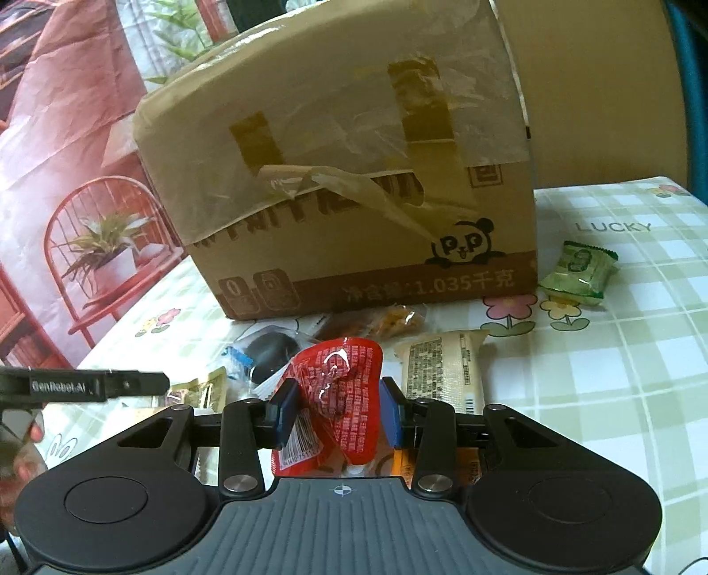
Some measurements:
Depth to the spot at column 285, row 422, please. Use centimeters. 10.0 centimeters
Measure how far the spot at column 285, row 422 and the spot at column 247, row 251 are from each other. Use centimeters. 20.4 centimeters
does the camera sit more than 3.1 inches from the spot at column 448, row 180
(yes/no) Yes
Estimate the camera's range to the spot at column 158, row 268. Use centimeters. 96.5 centimeters
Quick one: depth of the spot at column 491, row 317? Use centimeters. 22.2 centimeters
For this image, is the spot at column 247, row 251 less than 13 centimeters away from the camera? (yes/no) No
